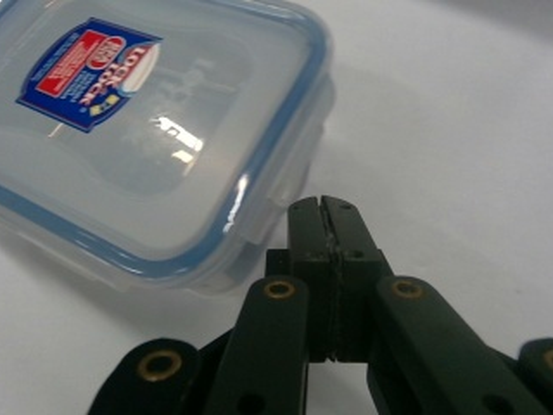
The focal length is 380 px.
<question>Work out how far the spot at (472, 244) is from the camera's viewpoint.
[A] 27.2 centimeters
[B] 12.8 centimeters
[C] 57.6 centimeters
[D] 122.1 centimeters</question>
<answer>[B]</answer>
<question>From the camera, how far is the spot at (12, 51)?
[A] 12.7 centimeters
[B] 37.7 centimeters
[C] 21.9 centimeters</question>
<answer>[A]</answer>
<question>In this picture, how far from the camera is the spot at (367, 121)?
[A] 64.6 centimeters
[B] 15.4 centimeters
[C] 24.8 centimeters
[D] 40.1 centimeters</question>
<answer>[B]</answer>
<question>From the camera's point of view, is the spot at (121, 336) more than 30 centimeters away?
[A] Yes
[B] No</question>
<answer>[B]</answer>
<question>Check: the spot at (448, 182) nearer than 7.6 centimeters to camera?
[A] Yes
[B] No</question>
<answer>[B]</answer>
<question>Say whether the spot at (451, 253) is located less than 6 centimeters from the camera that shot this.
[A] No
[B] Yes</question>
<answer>[A]</answer>
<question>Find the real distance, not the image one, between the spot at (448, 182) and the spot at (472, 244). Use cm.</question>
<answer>2.5 centimeters</answer>
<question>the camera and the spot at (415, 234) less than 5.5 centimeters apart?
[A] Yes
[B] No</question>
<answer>[B]</answer>
